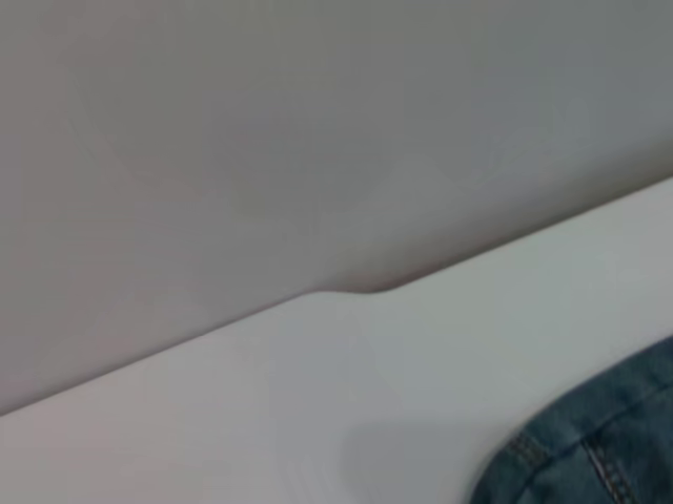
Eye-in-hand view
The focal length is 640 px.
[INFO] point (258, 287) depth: 42.3 cm
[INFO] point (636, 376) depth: 36.9 cm
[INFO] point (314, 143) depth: 34.9 cm
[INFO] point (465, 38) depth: 33.3 cm
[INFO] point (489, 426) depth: 36.7 cm
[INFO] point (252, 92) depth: 31.2 cm
